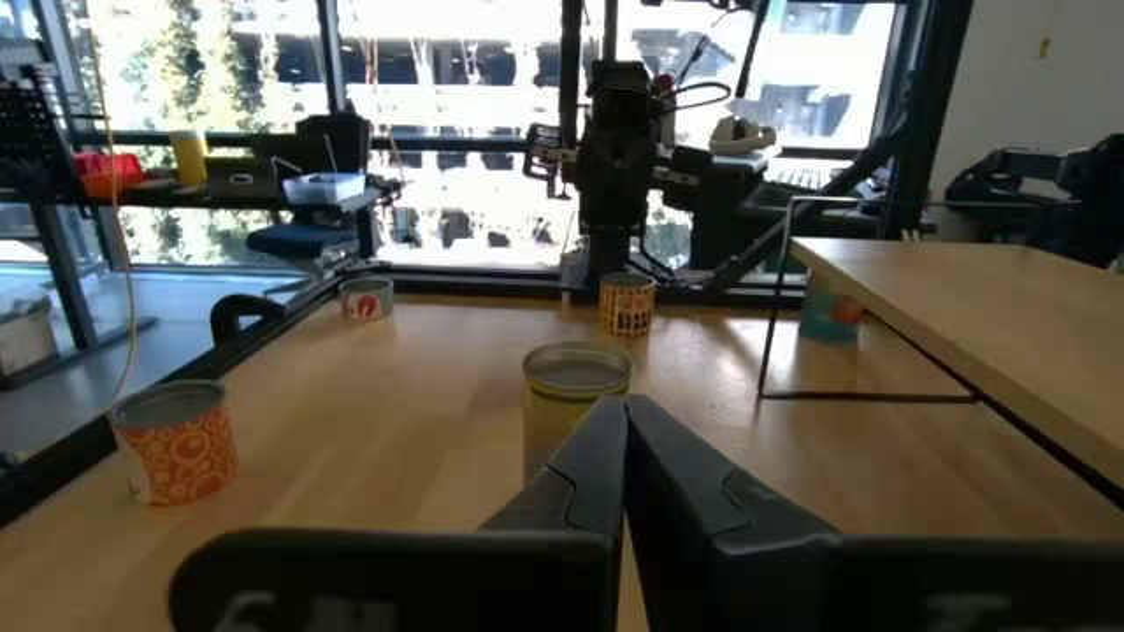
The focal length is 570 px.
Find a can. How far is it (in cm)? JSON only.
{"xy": [169, 422], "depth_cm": 35.1}
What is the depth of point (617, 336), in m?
0.646
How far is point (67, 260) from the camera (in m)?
2.469
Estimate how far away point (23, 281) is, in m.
2.984
